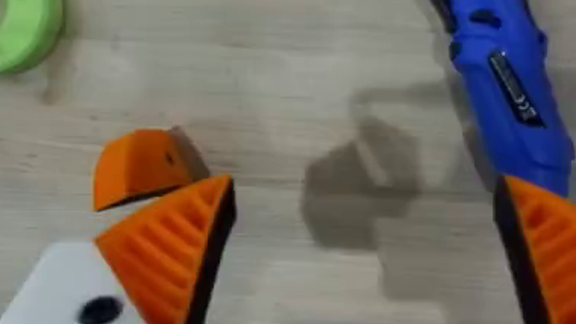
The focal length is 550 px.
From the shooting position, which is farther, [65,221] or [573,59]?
[65,221]

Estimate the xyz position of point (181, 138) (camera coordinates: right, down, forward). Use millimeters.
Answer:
(-71, -16, 386)

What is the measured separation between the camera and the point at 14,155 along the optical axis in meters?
0.41

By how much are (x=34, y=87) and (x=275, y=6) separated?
0.575 ft

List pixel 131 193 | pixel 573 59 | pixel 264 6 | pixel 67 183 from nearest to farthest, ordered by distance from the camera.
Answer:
pixel 131 193 < pixel 573 59 < pixel 264 6 < pixel 67 183

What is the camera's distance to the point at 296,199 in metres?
0.37

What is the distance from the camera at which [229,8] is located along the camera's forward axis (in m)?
0.37

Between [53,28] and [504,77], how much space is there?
292mm

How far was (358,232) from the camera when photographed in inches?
14.38

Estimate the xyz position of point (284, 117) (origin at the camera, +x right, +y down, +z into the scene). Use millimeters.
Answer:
(-2, -30, 370)

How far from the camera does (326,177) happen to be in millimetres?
367

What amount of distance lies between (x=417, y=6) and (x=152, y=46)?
7.01 inches

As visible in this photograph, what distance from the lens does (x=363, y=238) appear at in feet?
1.20

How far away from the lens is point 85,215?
15.84 inches

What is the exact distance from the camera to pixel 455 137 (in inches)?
13.73

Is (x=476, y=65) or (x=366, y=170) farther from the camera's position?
(x=366, y=170)

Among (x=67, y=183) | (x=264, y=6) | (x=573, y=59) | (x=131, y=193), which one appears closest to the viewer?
(x=131, y=193)

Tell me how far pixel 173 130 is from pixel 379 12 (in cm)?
15.8

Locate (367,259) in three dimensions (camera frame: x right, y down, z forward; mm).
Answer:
(53, 65, 365)

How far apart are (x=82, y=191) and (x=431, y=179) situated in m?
0.24

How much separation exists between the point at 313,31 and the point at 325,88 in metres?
0.04

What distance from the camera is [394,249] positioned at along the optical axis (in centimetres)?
36.1
